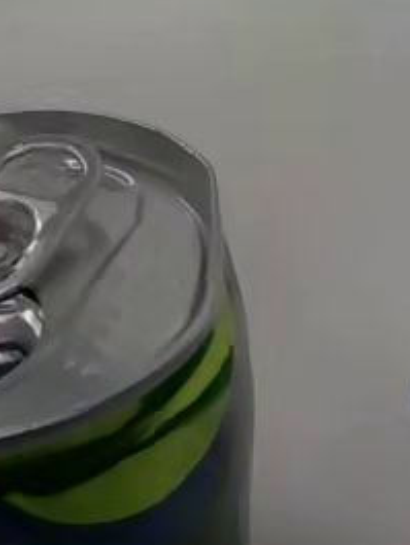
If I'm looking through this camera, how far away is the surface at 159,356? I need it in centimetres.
Looking through the camera, the surface at 159,356 is about 7.3 centimetres away.

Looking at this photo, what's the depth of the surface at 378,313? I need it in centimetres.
From the viewpoint of this photo, the surface at 378,313 is 21.7 centimetres away.

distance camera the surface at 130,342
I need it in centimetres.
From where the picture was taken, the surface at 130,342 is about 7.4 centimetres away.

